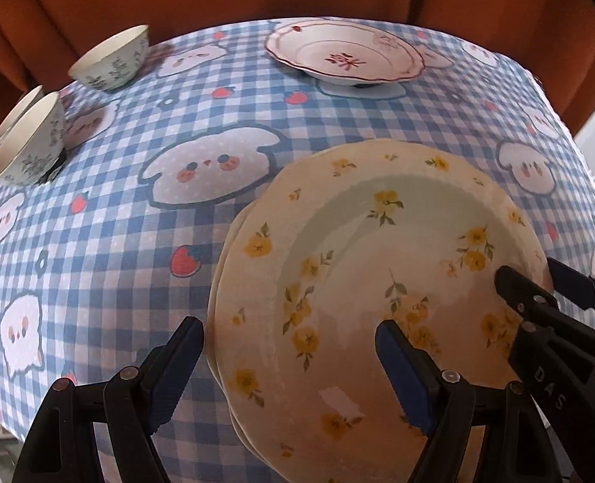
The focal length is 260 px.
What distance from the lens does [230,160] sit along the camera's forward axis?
0.644 ft

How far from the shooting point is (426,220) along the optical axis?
0.15 m

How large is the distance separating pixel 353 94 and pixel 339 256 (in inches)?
7.32

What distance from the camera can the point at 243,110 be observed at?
22.2 centimetres

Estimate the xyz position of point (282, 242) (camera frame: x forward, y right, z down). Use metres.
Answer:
(0.124, -0.007, 0.001)

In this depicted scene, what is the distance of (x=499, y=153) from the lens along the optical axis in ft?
0.69

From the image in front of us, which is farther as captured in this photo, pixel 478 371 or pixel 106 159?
pixel 106 159

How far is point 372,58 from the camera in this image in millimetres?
258

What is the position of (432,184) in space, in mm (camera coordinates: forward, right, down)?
(140, 81, -34)

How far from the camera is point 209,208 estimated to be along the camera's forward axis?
0.18 m

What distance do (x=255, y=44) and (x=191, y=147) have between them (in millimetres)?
214

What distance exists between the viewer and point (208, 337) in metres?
0.11

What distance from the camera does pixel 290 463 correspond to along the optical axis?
76 millimetres

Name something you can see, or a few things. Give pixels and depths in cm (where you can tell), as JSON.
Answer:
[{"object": "yellow-flowered plate", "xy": [370, 293], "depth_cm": 14.0}, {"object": "bowls", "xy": [28, 139]}]

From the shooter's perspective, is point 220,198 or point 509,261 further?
point 220,198

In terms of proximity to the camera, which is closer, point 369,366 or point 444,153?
point 369,366

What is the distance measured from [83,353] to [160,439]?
0.279ft

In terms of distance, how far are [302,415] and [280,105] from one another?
0.790 feet
